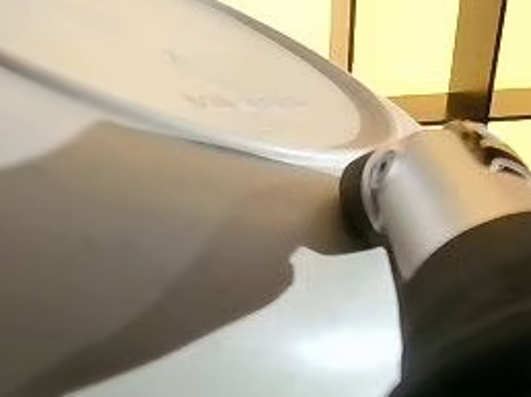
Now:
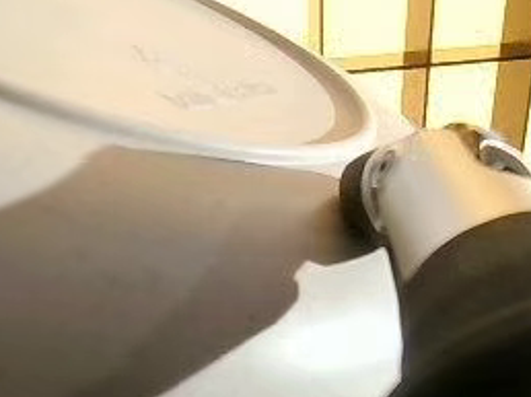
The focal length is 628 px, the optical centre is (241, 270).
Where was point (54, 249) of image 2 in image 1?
moved
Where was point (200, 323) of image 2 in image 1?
moved
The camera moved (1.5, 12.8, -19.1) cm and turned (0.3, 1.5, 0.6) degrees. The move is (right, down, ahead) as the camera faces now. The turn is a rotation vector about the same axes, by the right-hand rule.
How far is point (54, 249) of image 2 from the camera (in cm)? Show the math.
In image 1: it moved, so can't triangulate
Depth: about 8.4 cm
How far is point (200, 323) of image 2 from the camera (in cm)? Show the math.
In image 1: it moved, so can't triangulate
Depth: about 8.8 cm
